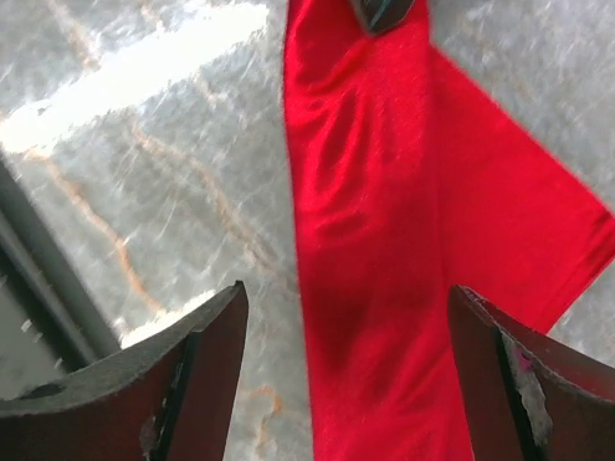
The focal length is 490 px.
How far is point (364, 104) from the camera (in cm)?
17.7
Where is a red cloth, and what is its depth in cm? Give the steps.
Pixel: (425, 194)
Endpoints: (296, 236), (606, 211)
Apparent size = √((606 − 296)² + (236 − 211)²) = 311 px
Real size ≈ 12.8 cm
Distance = focal length × real size / apparent size = 490 × 12.8 / 311 = 20.2 cm
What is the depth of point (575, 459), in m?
0.067
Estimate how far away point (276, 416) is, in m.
0.200
